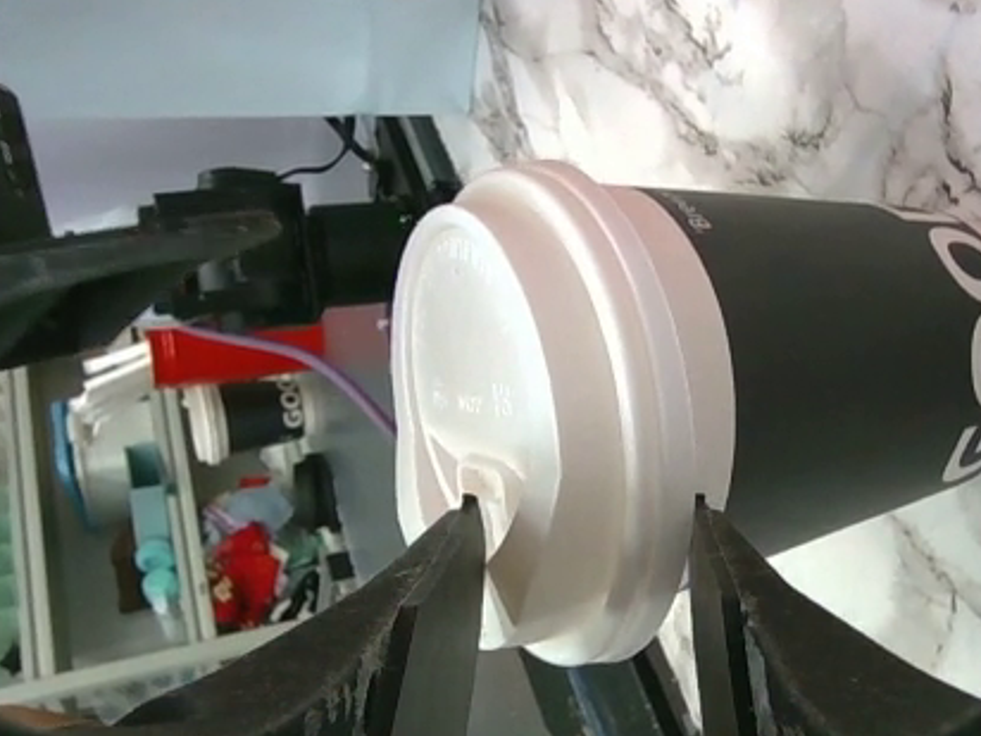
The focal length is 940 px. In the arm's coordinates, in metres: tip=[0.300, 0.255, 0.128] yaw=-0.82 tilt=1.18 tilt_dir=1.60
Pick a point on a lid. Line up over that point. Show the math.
Lid: pixel (534, 427)
Where the gripper would land: (586, 530)
Offset right in the image ≈ -0.001 m
Offset up in the image ≈ 0.018 m
Image right, in the arm's axes = (cos(yaw), sin(yaw)) = (cos(-0.82), sin(-0.82)) = (0.682, -0.731)
Image up, in the arm's axes = (-sin(yaw), cos(yaw)) = (0.731, 0.682)
Move = offset right × image right + offset up × image up = -0.001 × (0.682, -0.731) + 0.018 × (0.731, 0.682) = (0.012, 0.013) m
Goal = tip + move = (0.300, 0.255) + (0.012, 0.013) = (0.312, 0.268) m
Distance to move = √(0.012² + 0.013²) = 0.018 m
Lined up to begin with (within 0.02 m)? 0.018 < 0.02, so yes
